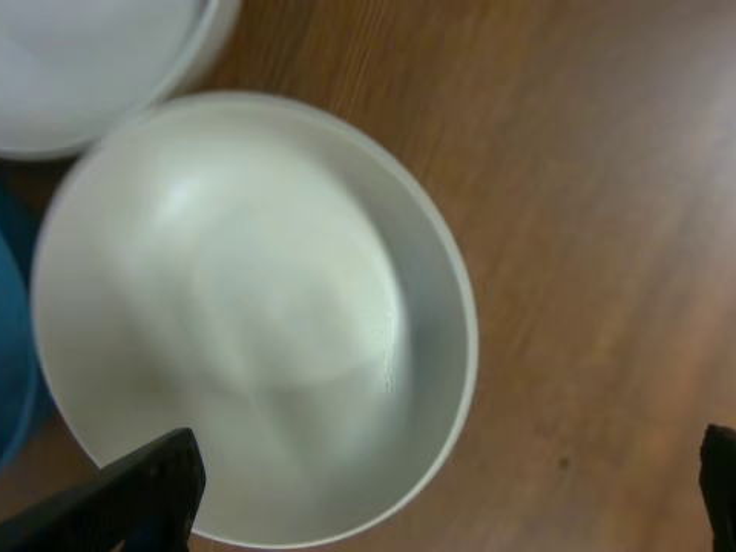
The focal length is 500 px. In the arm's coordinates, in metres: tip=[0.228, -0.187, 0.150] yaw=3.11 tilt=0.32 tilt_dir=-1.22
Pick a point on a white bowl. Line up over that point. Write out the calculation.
White bowl: pixel (255, 308)
Going straight down, the gripper lands at: (479, 301)
Error right in the picture ~ -0.119 m
Error up in the picture ~ -0.007 m
Picture right, in the arm's axes = (cos(yaw), sin(yaw)) = (cos(3.11), sin(3.11)) = (-1.000, 0.032)
Picture up, in the arm's axes = (-sin(yaw), cos(yaw)) = (-0.032, -1.000)
Move = error right * picture right + error up * picture up = -0.119 * (-1.000, 0.032) + (-0.007) * (-0.032, -1.000) = (0.119, 0.003) m
New position = tip + move = (0.228, -0.187) + (0.119, 0.003) = (0.347, -0.184) m
Length of the move = sqrt(0.119**2 + 0.003**2) = 0.119 m
Lined up already (within 0.02 m)? 0.119 >= 0.02, so no
